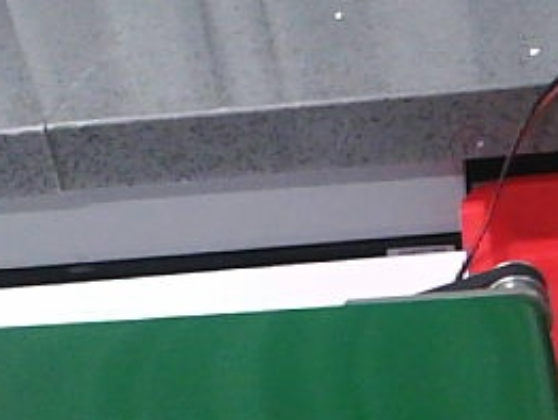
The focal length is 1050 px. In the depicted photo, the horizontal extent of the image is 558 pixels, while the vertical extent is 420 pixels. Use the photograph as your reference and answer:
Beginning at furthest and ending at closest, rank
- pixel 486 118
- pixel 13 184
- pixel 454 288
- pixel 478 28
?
pixel 478 28
pixel 13 184
pixel 486 118
pixel 454 288

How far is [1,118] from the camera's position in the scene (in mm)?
589

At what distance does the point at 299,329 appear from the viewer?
0.396 m

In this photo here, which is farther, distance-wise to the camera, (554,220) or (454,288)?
(554,220)

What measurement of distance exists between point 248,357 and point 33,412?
78 millimetres

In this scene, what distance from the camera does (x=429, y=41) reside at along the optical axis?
0.612m

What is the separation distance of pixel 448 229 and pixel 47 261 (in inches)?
9.17

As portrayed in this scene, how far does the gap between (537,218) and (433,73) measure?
0.318ft

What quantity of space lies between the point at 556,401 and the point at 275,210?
276 millimetres

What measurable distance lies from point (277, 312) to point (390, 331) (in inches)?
1.90

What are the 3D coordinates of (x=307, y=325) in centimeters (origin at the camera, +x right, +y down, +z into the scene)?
(1.1, 4.4, 39.8)

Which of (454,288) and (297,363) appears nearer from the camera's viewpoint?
(297,363)

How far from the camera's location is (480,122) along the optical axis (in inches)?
21.24

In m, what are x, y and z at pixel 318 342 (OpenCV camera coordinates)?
(0.015, 0.049, 0.387)

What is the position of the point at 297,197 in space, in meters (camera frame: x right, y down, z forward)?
(0.010, -0.007, 0.582)

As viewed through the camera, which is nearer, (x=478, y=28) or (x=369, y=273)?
(x=369, y=273)

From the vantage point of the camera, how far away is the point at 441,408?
34.0 cm

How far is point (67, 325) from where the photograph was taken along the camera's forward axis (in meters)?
0.423

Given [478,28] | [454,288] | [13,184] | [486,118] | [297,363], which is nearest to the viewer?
[297,363]

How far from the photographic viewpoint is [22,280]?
2.056ft

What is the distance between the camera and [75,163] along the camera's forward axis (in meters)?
0.571

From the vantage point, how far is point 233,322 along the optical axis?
0.407m

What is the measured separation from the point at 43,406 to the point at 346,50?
319mm
